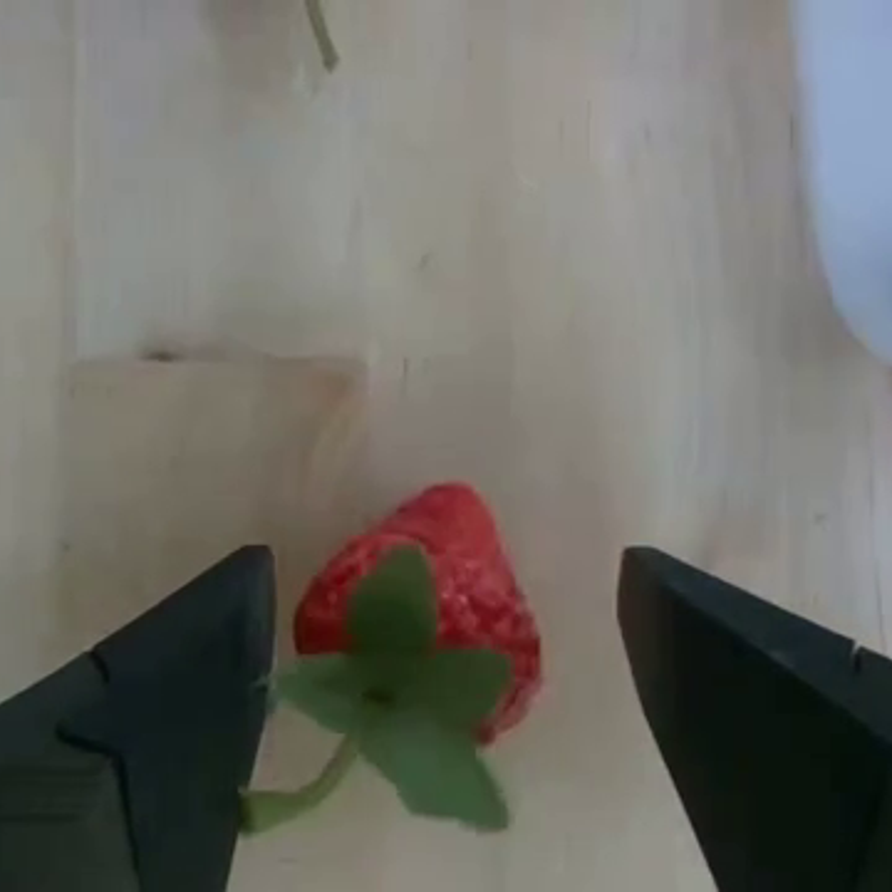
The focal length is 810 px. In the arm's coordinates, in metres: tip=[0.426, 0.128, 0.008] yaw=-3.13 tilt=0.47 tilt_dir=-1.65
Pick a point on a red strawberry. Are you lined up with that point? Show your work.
Red strawberry: at (424, 618)
Where the gripper would land: (472, 584)
Gap right in the image ≈ -0.007 m
Gap up in the image ≈ -0.003 m
Image right, in the arm's axes = (cos(yaw), sin(yaw)) = (cos(-3.13), sin(-3.13)) = (-1.000, -0.012)
Image up, in the arm's axes = (-sin(yaw), cos(yaw)) = (0.012, -1.000)
Move = gap right × image right + gap up × image up = -0.007 × (-1.000, -0.012) + (-0.003) × (0.012, -1.000) = (0.007, 0.003) m
New position = tip + move = (0.426, 0.128) + (0.007, 0.003) = (0.433, 0.131) m
Distance to move = √(0.007² + 0.003²) = 0.008 m
Lined up (within 0.02 m)? 0.008 < 0.02, so yes
